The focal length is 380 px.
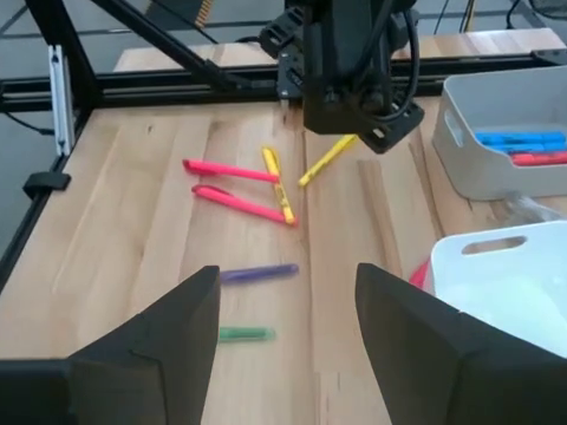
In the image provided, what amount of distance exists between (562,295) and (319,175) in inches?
10.73

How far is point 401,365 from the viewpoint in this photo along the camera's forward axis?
0.269 feet

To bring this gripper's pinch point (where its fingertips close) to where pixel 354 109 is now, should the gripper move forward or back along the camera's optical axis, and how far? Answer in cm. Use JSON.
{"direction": "forward", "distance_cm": 15.1}

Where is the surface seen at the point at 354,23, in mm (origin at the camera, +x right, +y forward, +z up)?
(44, 241, 117)

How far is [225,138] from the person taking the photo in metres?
0.54

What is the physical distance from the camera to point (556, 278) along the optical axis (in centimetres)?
37.1

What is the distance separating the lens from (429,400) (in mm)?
72

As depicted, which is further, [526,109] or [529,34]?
[529,34]

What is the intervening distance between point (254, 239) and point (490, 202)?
0.900ft

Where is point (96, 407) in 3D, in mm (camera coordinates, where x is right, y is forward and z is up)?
(-18, 35, -19)

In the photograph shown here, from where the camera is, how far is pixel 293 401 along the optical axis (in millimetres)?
323

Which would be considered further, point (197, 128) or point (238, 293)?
point (197, 128)

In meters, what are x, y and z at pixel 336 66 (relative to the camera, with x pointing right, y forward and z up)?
(0.032, 0.238, 0.090)

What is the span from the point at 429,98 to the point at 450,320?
0.57 m

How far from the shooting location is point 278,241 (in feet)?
1.40

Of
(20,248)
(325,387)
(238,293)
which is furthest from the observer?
(20,248)

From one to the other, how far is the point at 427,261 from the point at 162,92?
17.97 inches

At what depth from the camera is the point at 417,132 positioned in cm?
53.5

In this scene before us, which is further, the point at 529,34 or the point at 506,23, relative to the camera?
the point at 506,23

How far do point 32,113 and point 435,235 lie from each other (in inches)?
25.07

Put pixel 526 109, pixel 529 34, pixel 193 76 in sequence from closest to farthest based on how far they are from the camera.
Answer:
pixel 526 109
pixel 193 76
pixel 529 34

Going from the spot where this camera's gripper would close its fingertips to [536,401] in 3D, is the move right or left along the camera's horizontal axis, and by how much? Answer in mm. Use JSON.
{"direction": "right", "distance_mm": 30}

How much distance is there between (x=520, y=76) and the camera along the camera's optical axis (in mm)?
486

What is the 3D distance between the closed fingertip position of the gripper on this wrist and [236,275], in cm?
29.3

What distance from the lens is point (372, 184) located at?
0.48 m

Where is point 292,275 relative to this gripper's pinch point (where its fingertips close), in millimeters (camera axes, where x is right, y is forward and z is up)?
(6, 290, -46)

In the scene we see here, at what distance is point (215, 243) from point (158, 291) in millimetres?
80
